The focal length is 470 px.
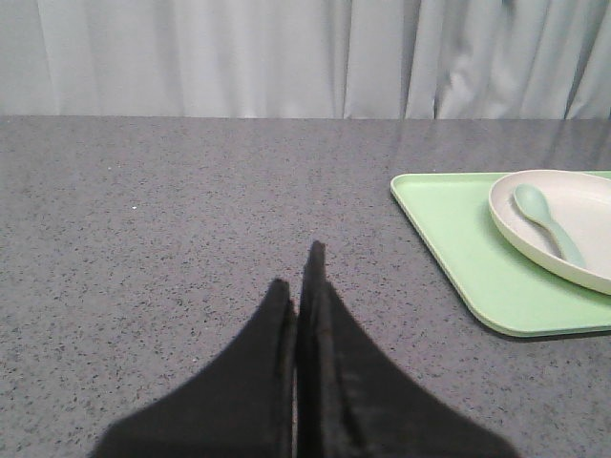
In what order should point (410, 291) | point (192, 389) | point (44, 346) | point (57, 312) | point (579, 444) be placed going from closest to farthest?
point (192, 389) → point (579, 444) → point (44, 346) → point (57, 312) → point (410, 291)

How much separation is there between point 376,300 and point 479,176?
287mm

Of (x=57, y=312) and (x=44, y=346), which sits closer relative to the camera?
(x=44, y=346)

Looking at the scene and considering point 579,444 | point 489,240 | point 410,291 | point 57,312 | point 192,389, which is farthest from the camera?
point 489,240

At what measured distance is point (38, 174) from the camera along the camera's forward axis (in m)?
0.545

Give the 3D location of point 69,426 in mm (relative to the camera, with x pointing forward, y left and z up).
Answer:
(279, 140, -129)

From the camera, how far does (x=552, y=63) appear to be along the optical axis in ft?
2.660

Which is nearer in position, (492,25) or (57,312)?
(57,312)

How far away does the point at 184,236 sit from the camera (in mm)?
456

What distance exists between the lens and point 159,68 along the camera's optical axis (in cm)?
70.0

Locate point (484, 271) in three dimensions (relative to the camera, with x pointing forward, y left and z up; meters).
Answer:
(0.434, -0.164, -0.059)

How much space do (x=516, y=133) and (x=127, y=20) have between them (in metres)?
0.626

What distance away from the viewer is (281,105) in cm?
76.3

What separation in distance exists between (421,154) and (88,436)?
1.774ft

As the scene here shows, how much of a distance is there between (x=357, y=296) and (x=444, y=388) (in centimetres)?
10.3

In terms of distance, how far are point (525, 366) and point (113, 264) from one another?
0.342 m

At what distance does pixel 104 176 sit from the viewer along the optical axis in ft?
1.810

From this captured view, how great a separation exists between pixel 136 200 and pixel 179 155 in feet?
0.414

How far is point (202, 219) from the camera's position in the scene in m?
0.484

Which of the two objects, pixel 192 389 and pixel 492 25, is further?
pixel 492 25

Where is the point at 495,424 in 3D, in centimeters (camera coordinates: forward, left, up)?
(30.0, -12.0, -13.7)

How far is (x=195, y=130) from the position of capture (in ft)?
2.290

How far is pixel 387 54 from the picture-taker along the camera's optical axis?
745mm
